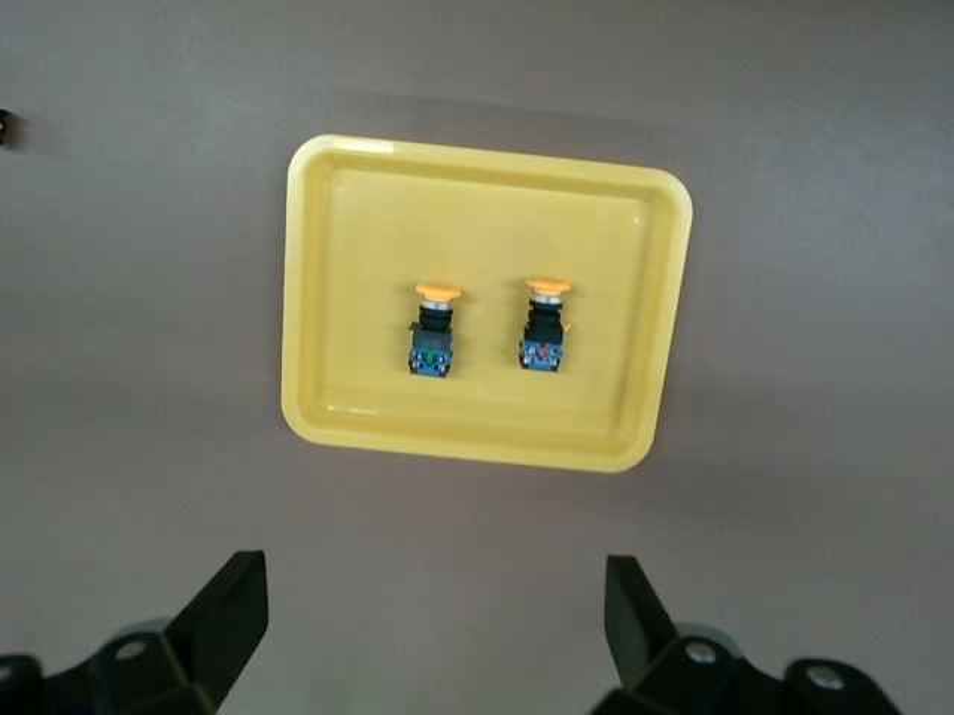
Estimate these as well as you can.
Let's figure out how wide the yellow tray is.
Options: 140 mm | 215 mm | 504 mm | 329 mm
Answer: 329 mm
Work out how far the yellow tray is from the camera's viewpoint.
Options: 327 mm | 500 mm | 763 mm
Answer: 500 mm
